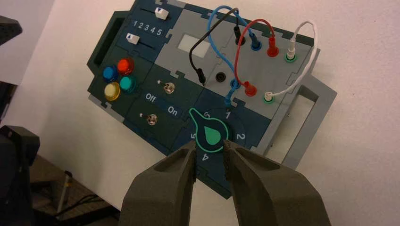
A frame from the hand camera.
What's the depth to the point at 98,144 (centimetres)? It's 45.3 cm away.
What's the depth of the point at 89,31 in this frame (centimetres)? I'd estimate 54.0 cm.
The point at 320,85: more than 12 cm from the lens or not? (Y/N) Y.
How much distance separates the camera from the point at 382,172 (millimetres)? 257 mm or so.
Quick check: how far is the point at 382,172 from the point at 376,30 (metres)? It's about 0.200 m.
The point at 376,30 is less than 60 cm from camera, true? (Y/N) Y.
